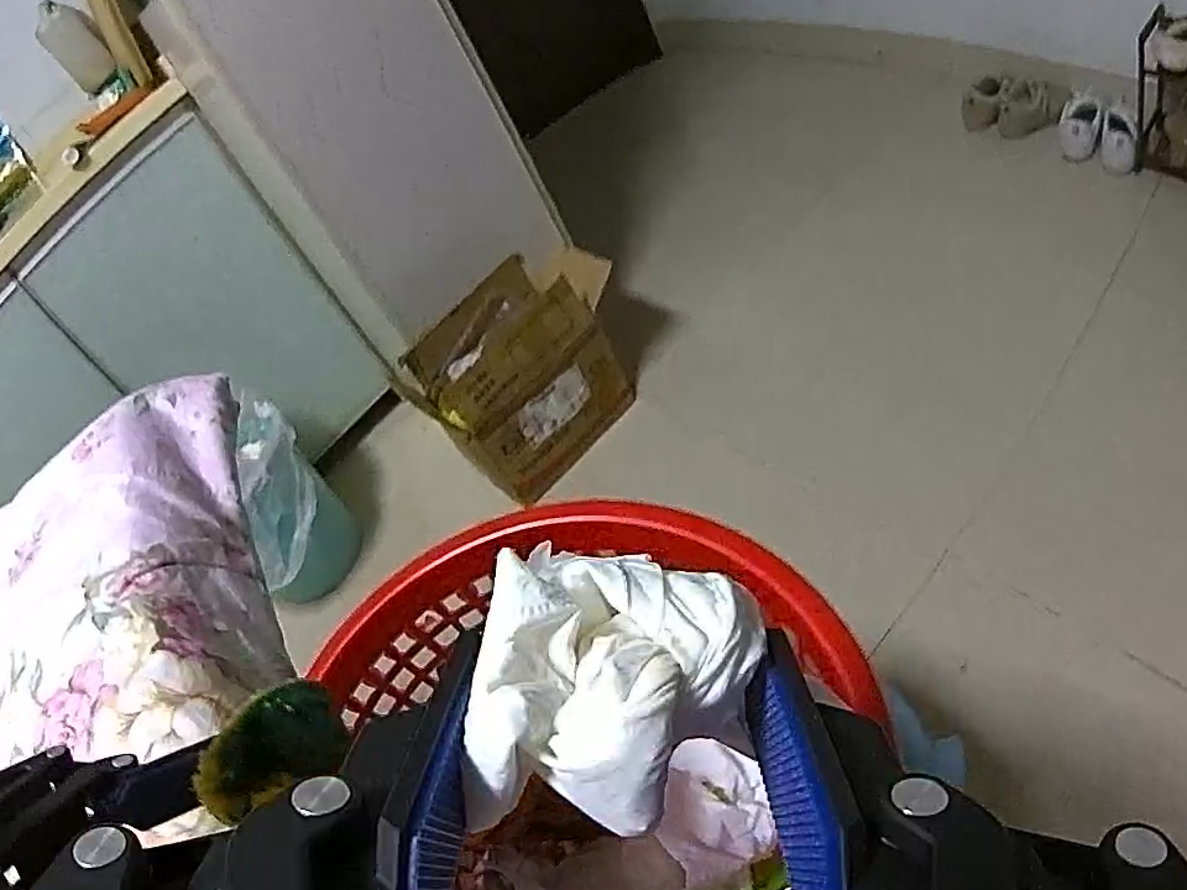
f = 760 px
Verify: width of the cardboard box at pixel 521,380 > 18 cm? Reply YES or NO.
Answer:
YES
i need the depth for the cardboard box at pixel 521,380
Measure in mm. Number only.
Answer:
1074
